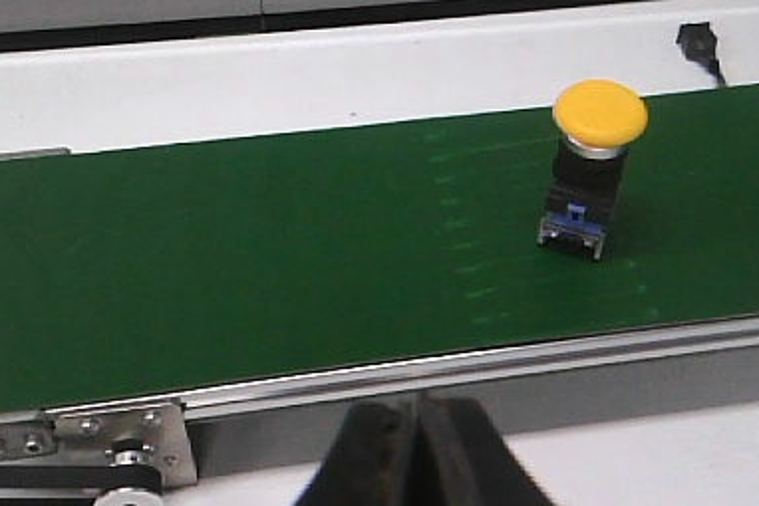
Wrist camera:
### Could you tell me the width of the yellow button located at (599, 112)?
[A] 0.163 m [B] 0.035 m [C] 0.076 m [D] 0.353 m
[B] 0.035 m

